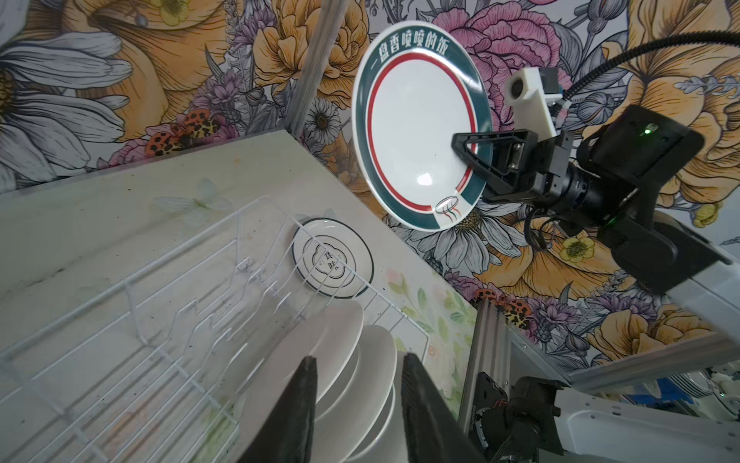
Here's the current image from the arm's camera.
In the end effector's frame, what displacement reaches the dish rack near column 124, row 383?
Left 0.264 m, down 0.196 m, forward 0.128 m
I'm aiming for the white plate near column 343, row 425: left or right from here?
Left
In the tool frame, what's the up-or-down component of the offset to the white plate near column 343, row 425 from the tool axis?
Down 0.183 m
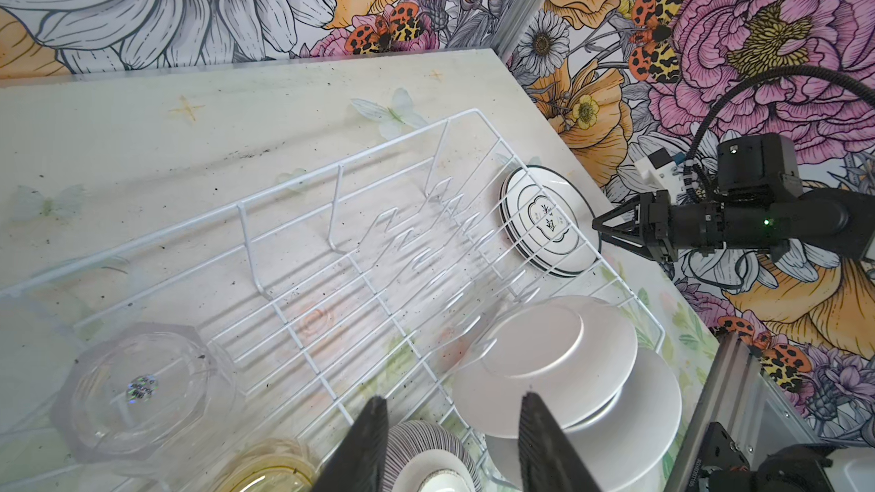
I'm aiming for the dish rack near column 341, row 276: left or right from here?
Left
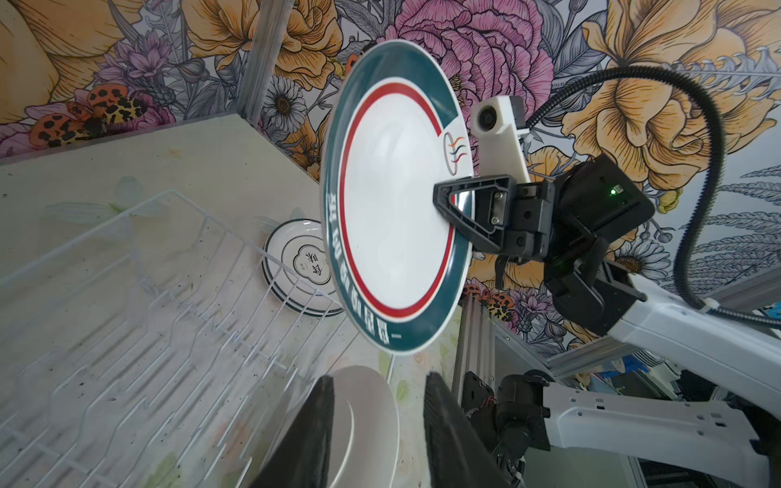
I'm aiming for the plate near column 397, row 139: left or right from here?
Right
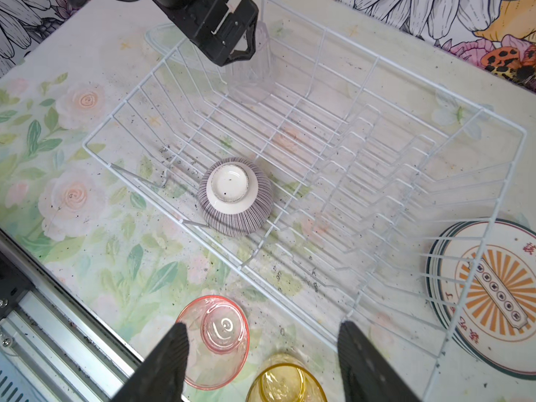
I'm aiming for the dish rack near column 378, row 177: left or right from here?
Right
